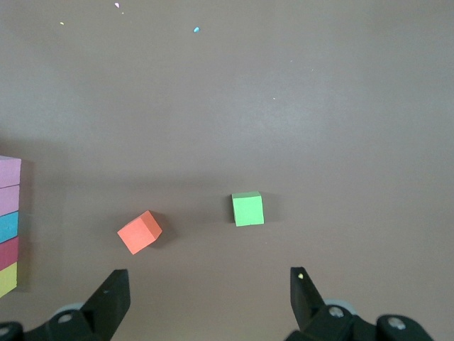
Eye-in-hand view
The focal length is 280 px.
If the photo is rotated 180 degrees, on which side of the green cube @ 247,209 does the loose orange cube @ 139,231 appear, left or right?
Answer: right
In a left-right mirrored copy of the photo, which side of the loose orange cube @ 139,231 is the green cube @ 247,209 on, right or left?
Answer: left
